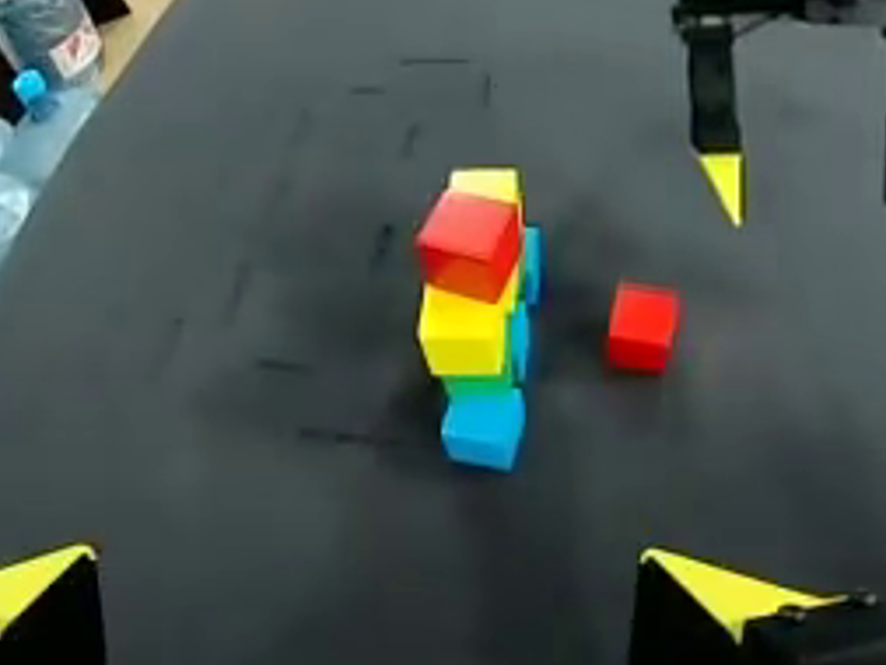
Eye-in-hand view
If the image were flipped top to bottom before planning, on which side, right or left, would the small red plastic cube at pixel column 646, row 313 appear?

right

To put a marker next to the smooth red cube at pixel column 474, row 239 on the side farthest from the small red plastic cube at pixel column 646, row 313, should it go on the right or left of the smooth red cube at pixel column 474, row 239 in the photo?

left

